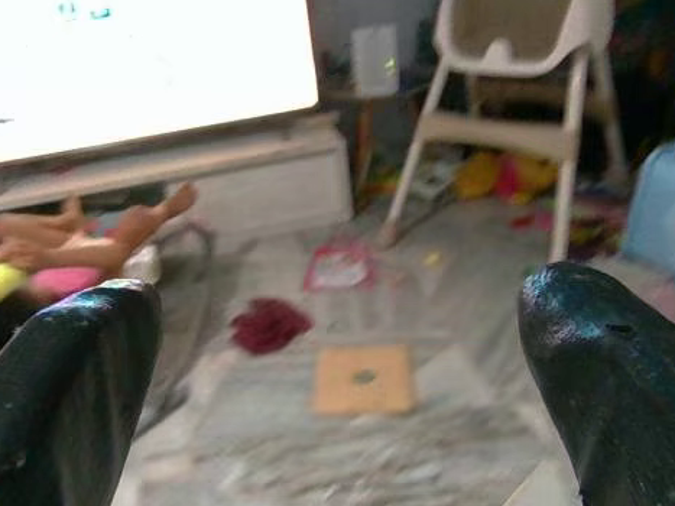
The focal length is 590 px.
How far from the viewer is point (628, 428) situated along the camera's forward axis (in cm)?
6.8

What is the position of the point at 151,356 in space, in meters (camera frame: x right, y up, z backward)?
(-0.031, -0.017, -0.094)

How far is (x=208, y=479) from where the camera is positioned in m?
1.048

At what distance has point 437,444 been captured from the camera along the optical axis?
3.511 feet

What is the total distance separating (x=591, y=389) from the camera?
0.075 m

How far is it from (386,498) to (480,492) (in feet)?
0.516

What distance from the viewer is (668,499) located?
6.3 cm

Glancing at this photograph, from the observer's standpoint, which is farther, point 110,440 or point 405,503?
point 405,503

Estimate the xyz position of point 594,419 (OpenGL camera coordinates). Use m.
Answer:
(0.033, -0.021, -0.075)

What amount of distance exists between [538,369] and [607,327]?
1.9cm

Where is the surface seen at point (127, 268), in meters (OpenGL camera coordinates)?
(-0.445, -0.033, -1.215)

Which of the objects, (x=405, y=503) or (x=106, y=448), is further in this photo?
(x=405, y=503)

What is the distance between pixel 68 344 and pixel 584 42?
1.512 meters

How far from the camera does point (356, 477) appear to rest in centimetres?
102.3

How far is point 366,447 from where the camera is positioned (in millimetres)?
1078

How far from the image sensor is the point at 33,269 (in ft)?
3.407

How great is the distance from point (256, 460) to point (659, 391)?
1.094m

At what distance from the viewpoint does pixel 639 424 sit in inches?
2.61

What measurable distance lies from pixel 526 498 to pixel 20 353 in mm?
1036
